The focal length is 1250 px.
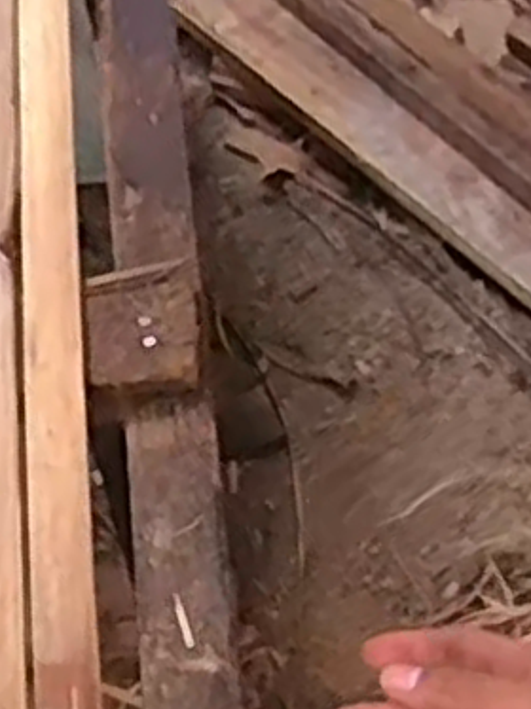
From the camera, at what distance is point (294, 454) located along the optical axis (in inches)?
38.02

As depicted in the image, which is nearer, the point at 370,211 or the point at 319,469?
the point at 319,469

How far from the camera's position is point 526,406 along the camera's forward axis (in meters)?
0.973

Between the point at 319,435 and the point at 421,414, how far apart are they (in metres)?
0.081

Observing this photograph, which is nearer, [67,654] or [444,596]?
[67,654]

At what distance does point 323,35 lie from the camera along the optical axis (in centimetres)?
110.3

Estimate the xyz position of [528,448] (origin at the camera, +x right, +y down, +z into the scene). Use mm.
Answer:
(202, 73, 969)

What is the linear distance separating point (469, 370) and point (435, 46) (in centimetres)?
27.9

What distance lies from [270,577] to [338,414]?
14.7 cm

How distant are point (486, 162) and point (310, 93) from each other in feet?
0.534

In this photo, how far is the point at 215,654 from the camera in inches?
21.17

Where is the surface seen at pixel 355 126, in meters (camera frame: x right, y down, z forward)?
(0.075, -0.189, 1.076)

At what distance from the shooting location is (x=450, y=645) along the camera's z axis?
501mm

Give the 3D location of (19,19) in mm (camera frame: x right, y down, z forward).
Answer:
(-136, -184, 706)

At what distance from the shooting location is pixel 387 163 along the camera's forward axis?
105.9 centimetres

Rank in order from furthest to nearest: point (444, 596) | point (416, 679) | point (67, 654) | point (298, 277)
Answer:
1. point (298, 277)
2. point (444, 596)
3. point (67, 654)
4. point (416, 679)

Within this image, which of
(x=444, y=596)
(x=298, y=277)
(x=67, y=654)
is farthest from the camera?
(x=298, y=277)

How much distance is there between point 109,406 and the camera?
1.961 feet

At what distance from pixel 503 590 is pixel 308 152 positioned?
0.421 metres

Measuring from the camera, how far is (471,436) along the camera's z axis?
3.232 ft

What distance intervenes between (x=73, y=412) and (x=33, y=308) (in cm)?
6.3

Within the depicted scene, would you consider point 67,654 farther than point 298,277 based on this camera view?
No

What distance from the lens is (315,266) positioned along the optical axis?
1.064 metres
